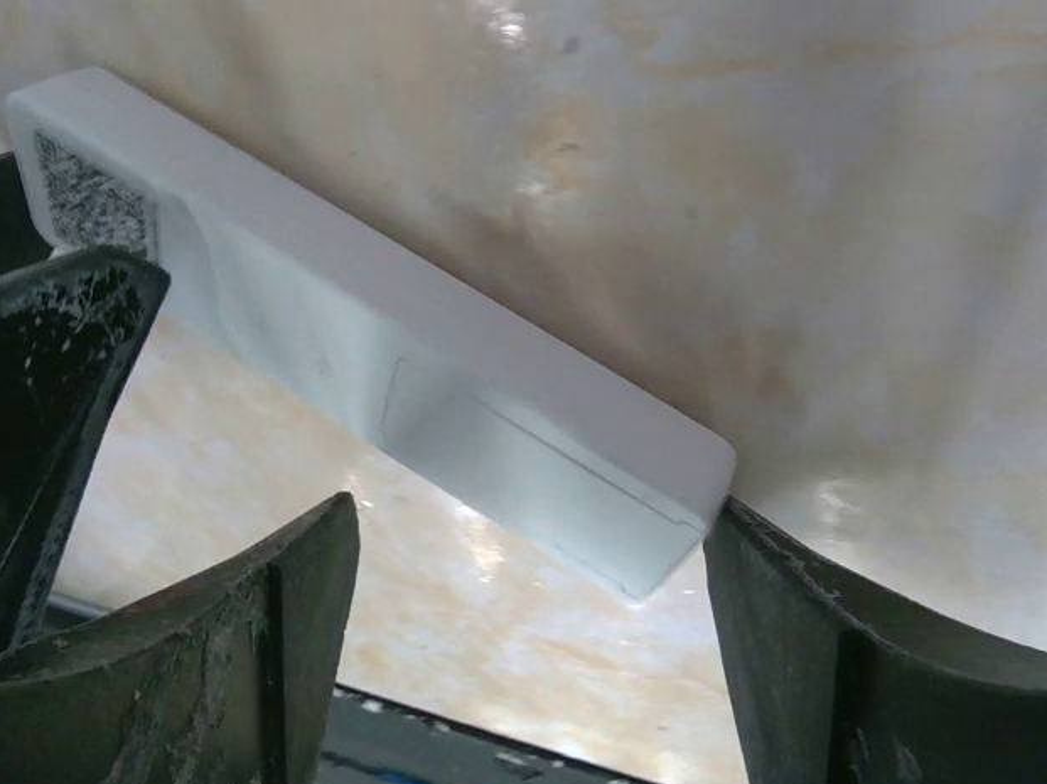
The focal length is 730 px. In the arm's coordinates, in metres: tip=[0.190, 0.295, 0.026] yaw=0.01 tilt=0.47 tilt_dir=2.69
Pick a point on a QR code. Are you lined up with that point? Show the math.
QR code: at (100, 211)
Where the gripper would land: (530, 509)
Offset right in the picture ≈ -0.087 m
Offset up in the picture ≈ 0.051 m
Picture right, in the arm's axes = (cos(yaw), sin(yaw)) = (cos(0.01), sin(0.01)) = (1.000, 0.010)
Picture up, in the arm's axes = (-sin(yaw), cos(yaw)) = (-0.010, 1.000)
Move = offset right · picture right + offset up · picture up = -0.087 · (1.000, 0.010) + 0.051 · (-0.010, 1.000) = (-0.088, 0.050) m
Goal = tip + move = (0.190, 0.295) + (-0.088, 0.050) = (0.102, 0.345) m
Length of the move = √((-0.088)² + 0.050²) = 0.101 m
Lined up (within 0.02 m)? 0.101 ≥ 0.02, so no
